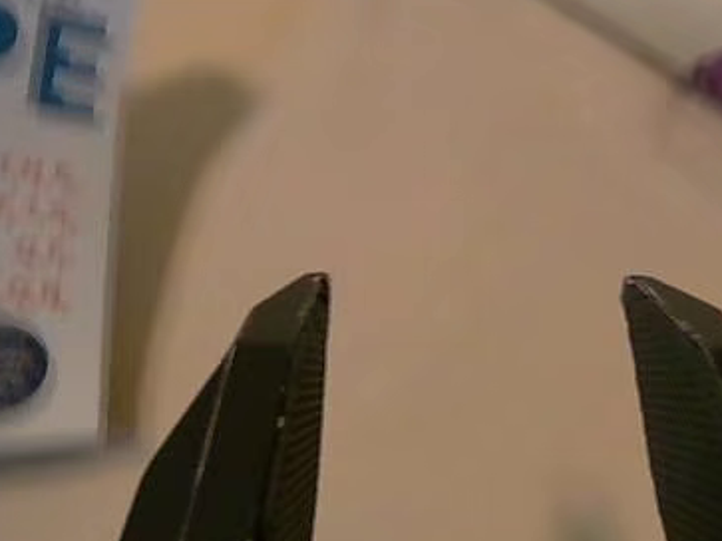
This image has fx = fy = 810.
> What's the distance to the point at <52, 398> from the camera position?
(A) 28.6 cm (B) 105.8 cm (C) 14.9 cm (D) 55.0 cm
A
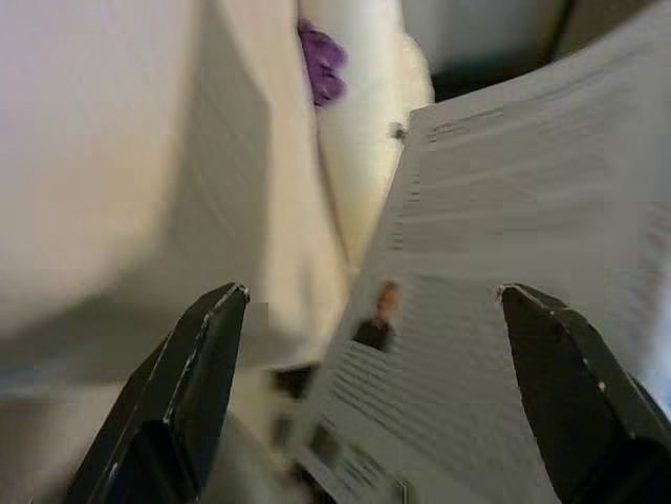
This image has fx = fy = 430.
> What's the distance to the point at <545, 338> from the camera position?
(A) 4.3 cm (B) 18.6 cm (C) 8.9 cm (D) 2.1 cm
C
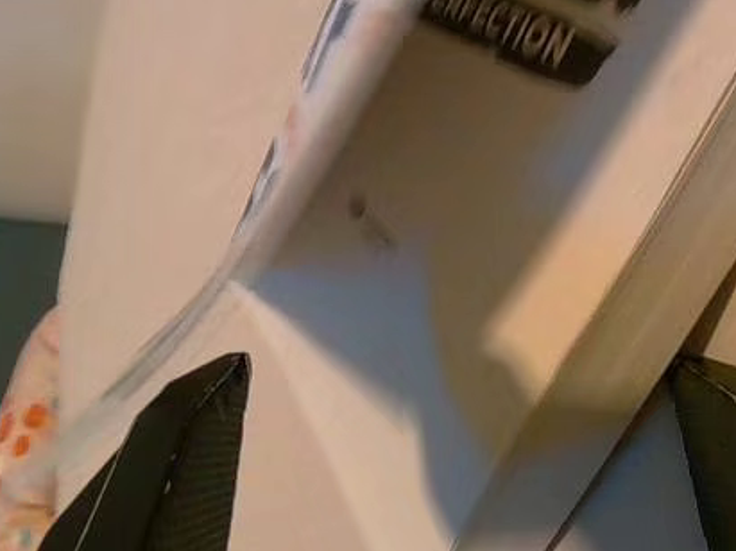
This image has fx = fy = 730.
> What's the distance to the point at <547, 195> from the camera position?
(A) 16.8 cm (B) 5.9 cm (C) 9.9 cm (D) 3.5 cm
C
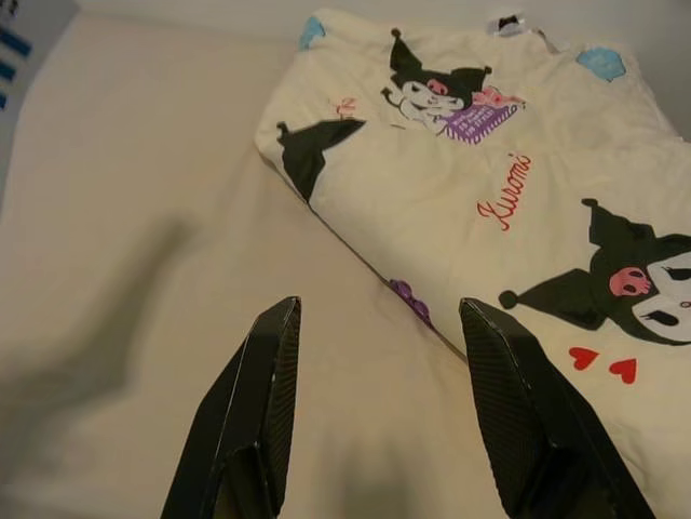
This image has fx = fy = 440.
> What's the distance to the point at <369, 154> from the camera position?
(A) 52.1 cm (B) 22.7 cm (C) 34.4 cm (D) 14.9 cm
A
